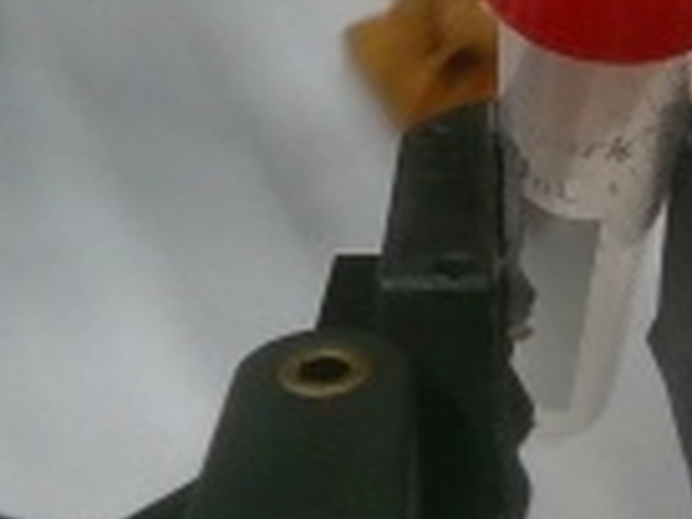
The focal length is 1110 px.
deeper object, the spot at <307, 150> vs the spot at <94, 470>:
the spot at <307, 150>
depth of the spot at <206, 328>:
28.9 centimeters
deeper object, the spot at <236, 78> vs the spot at <175, 323>:
the spot at <236, 78>
depth of the spot at <424, 2>:
29.6 centimeters
estimated depth of the spot at <256, 22>:
34.8 centimeters
point-to-point distance the spot at <307, 150>–the spot at <236, 78>:
3.7 centimeters
distance the spot at <206, 328> to the spot at <256, 22>:
10.9 centimeters
